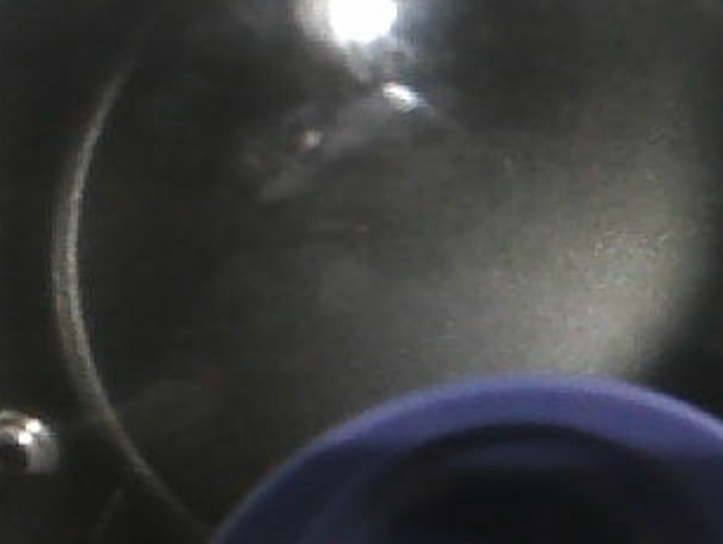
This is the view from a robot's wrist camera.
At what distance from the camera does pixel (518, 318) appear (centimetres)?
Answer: That's 22.6 cm.
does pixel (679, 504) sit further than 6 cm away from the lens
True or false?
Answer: True
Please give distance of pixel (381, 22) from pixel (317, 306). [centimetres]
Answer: About 5.5 cm, straight-line.
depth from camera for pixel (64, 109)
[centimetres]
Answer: The camera is 20.2 cm from pixel (64, 109).
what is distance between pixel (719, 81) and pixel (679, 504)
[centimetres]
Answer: Approximately 13.3 cm.
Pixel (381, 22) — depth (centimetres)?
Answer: Depth: 21.2 cm.
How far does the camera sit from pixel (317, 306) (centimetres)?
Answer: 22.6 cm, roughly.
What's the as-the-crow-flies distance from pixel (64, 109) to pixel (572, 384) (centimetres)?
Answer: I'd say 13.4 cm.
